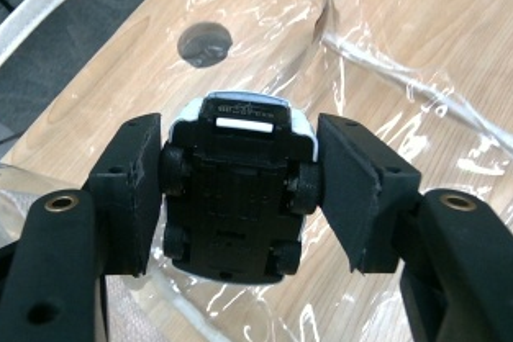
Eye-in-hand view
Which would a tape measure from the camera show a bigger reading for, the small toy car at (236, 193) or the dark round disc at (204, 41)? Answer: The dark round disc
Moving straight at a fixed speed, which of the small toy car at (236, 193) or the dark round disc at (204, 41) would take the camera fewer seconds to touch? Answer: The small toy car
